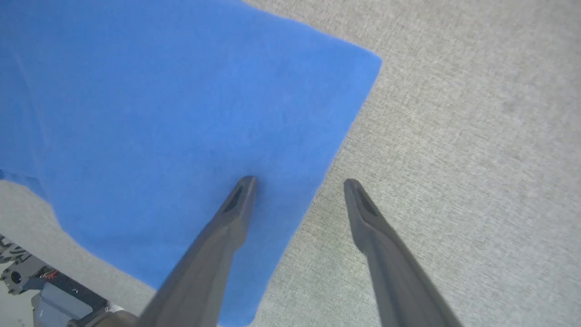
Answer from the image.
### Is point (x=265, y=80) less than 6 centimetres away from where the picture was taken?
No

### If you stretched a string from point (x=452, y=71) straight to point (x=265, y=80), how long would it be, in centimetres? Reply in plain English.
Taking depth into account, point (x=452, y=71) and point (x=265, y=80) are 10.5 centimetres apart.

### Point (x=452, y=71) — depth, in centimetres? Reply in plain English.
Looking through the camera, point (x=452, y=71) is about 12.4 centimetres away.

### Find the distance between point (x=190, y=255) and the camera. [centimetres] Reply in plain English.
Seen from the camera, point (x=190, y=255) lies at a depth of 6.7 centimetres.

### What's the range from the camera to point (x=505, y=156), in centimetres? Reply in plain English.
The distance from the camera to point (x=505, y=156) is 12.4 centimetres.

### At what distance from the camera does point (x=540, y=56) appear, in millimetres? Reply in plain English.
Looking through the camera, point (x=540, y=56) is about 122 millimetres away.

